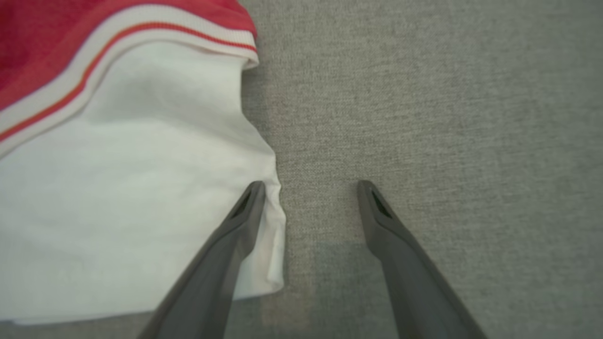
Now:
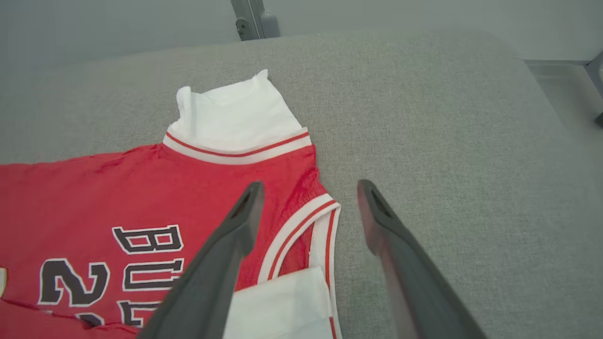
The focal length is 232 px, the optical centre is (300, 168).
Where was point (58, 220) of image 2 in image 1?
out of view
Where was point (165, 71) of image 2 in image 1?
out of view
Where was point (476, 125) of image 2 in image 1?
out of view
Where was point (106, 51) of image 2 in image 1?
out of view
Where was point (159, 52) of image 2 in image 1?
out of view
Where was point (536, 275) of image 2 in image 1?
out of view
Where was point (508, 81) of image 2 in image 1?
out of view
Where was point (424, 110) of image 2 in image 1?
out of view
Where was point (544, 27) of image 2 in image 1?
out of view
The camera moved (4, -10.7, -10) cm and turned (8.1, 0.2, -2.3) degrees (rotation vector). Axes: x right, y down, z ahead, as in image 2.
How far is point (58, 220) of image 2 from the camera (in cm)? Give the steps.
Match in image 1: out of view, so can't triangulate
Depth by eye ≈ 23.4 cm
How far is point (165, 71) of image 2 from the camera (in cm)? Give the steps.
Match in image 1: out of view, so can't triangulate
Depth by eye ≈ 32.5 cm
